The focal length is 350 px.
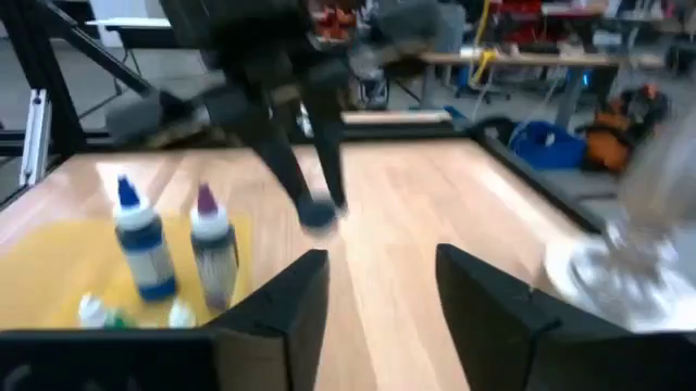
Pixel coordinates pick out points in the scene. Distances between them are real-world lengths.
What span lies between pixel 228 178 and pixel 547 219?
453 mm

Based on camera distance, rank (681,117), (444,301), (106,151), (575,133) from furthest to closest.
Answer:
(575,133)
(106,151)
(681,117)
(444,301)

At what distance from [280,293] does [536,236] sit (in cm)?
42.8

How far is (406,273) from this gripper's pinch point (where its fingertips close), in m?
0.264

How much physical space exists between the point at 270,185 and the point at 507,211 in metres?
0.335

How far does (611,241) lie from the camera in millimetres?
295

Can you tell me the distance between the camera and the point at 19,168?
22.20 inches

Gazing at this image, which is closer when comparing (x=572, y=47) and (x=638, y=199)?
(x=638, y=199)

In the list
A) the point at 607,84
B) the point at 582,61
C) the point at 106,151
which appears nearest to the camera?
the point at 106,151

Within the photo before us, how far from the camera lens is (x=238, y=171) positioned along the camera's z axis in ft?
1.818

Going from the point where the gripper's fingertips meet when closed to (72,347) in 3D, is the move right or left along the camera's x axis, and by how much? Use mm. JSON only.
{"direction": "left", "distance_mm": 38}

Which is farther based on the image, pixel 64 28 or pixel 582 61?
pixel 582 61

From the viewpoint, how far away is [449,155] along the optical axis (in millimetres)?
629

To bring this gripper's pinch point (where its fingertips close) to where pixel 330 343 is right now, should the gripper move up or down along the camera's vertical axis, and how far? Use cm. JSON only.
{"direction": "down", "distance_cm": 10.1}

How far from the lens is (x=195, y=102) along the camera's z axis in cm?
19.4

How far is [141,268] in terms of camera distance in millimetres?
295

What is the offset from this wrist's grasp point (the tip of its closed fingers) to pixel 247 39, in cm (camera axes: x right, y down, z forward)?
(-6.3, -9.9, 6.7)

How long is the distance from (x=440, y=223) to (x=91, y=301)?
1.190 ft

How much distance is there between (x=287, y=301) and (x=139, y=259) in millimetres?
277

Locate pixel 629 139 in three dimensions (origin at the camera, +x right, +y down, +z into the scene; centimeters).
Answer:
(186.4, -38.8, 230.7)

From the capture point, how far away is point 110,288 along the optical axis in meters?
0.330

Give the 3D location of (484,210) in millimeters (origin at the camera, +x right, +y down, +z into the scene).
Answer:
(182, 17, 472)

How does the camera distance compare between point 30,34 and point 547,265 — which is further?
point 30,34

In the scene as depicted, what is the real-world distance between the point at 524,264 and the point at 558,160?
2.526 meters

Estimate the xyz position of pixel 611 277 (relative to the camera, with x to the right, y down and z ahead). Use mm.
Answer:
(224, 69, 296)

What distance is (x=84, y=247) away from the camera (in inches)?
13.53

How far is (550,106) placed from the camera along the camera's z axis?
138.74 inches
